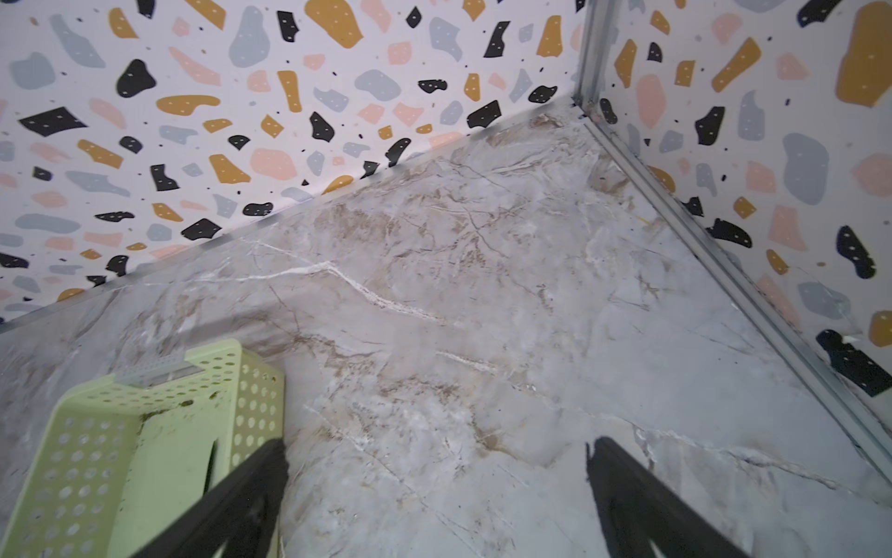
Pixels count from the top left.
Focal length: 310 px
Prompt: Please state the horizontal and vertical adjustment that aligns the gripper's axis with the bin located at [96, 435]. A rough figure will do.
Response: Left 14 inches / down 8 inches

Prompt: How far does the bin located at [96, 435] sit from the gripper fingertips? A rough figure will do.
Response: About 18 inches

